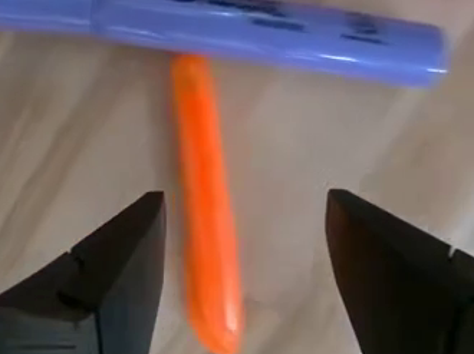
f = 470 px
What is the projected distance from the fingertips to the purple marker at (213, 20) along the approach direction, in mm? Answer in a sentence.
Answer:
Measured along the approach axis, the fingertips are short of the purple marker at (213, 20) by 21 millimeters.
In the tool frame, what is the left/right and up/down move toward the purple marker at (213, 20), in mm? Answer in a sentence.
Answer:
The alignment correction needed for the purple marker at (213, 20) in the end effector's frame is 9 millimeters left and 41 millimeters up.
